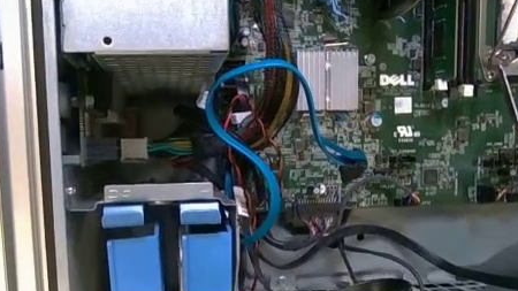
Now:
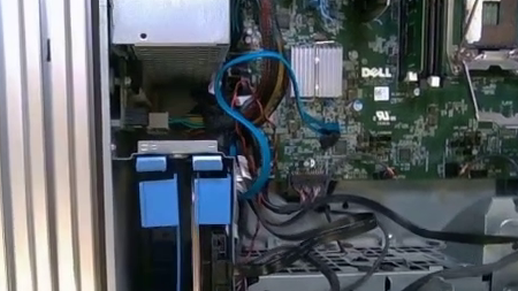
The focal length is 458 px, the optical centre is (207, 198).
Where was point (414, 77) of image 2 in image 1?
[444, 86]
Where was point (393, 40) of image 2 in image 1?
[416, 41]
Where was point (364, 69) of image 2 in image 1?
[382, 76]
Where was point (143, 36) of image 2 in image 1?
[107, 41]
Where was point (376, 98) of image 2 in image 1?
[397, 110]
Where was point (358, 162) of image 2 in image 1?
[376, 187]
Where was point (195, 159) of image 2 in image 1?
[183, 208]
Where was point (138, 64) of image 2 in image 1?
[106, 76]
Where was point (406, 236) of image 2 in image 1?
[432, 270]
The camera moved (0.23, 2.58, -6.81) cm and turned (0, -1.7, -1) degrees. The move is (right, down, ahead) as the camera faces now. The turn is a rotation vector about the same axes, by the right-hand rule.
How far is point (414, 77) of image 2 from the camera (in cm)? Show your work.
Match in image 1: (444, 86)
Lens distortion: small
Without the rotation = (444, 86) rotated by (0, 1.7, 1) degrees = (463, 89)
Disparity in x = 463 − 414 = 49 px
Pixels from centre = 463 − 207 = 256 px
Depth = (focal length × move right − pixels from centre × move ahead) ÷ disparity = (458 × 0.23 − 256 × (-6.81)) ÷ 49 = (105.34 − (-1743.36)) ÷ 49 = 1848.7 ÷ 49 = 37.7 cm
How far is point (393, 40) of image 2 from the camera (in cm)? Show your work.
Match in image 1: (416, 41)
Lens distortion: small
Without the rotation = (416, 41) rotated by (0, 1.7, 1) degrees = (435, 43)
Disparity in x = 435 − 393 = 42 px
Pixels from centre = 435 − 207 = 228 px
Depth = (focal length × move right − pixels from centre × move ahead) ÷ disparity = (458 × 0.23 − 228 × (-6.81)) ÷ 42 = (105.34 − (-1552.68)) ÷ 42 = 1658.02 ÷ 42 = 39.5 cm
